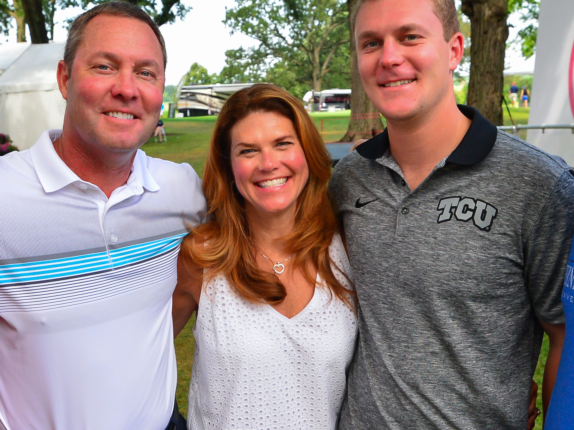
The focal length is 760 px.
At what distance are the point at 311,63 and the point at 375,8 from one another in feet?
256

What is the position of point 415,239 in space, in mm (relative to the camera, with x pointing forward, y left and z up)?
(2290, -386, -75)

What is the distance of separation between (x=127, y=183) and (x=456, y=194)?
1034mm

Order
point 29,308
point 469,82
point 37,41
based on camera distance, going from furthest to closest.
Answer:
1. point 37,41
2. point 469,82
3. point 29,308

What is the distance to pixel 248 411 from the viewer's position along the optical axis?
2.37 metres

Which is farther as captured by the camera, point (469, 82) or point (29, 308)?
point (469, 82)

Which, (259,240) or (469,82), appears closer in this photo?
(259,240)

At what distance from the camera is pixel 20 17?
4016 cm

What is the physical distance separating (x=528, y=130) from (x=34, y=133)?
14889 mm

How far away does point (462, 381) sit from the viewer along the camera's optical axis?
2229 mm

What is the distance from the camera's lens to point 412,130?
2394 mm

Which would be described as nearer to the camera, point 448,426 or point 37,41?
point 448,426

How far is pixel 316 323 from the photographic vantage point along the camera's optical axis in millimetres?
2406

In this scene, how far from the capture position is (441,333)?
225 cm

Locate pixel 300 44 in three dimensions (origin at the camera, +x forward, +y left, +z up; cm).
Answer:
(7916, -136, 1750)

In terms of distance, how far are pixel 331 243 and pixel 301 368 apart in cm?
43

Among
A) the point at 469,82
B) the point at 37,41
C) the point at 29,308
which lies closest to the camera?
the point at 29,308

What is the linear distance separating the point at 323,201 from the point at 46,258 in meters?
0.93

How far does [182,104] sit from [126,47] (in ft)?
234

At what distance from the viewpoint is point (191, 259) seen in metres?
2.55

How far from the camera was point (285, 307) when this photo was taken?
8.00 ft

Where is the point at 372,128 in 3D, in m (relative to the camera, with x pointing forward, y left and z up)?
(7.97, -0.89, 0.89)

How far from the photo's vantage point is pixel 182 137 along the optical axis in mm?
31367
